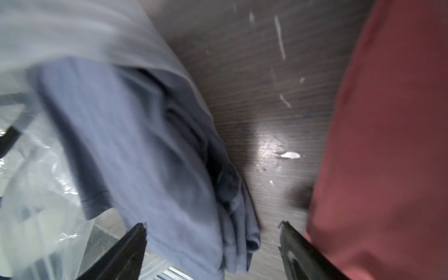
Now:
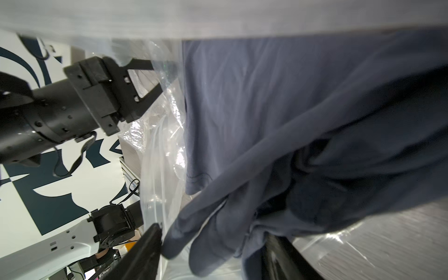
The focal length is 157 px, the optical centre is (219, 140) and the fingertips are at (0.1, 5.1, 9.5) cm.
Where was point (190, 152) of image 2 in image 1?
[78, 176]
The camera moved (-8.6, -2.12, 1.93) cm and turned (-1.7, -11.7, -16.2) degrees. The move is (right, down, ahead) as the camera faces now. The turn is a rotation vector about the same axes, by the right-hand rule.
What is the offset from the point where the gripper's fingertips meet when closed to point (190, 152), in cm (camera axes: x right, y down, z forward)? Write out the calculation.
Match in image 1: (78, 176)
Lens distortion: small
With the camera's turn undone = (78, 176) rotated by (1.7, 11.7, 16.2) degrees = (125, 136)
Disparity in x = 125 − 190 = -65 px
Pixels from centre = 125 − 219 = -94 px
Depth = (focal length × move right − pixels from centre × move ahead) ÷ disparity = (157 × (-8.6) − (-94) × 1.93) ÷ (-65) = (-1350.2 − (-181.42)) ÷ (-65) = -1168.78 ÷ (-65) = 18.0 cm
Right of the camera = (x − centre x) × depth ÷ focal length = (190 − 219) × 18.0 ÷ 157 = -3.3 cm
Down from the camera = (y − centre y) × depth ÷ focal length = (152 − 140) × 18.0 ÷ 157 = 1.4 cm
Offset = (right, down, depth) − fingertips = (-3.3, 1.4, 18.0) − (0.1, 5.1, 9.5) = (-3.4, -3.7, 8.5) cm
If I closed now, would that point be between the fingertips? no
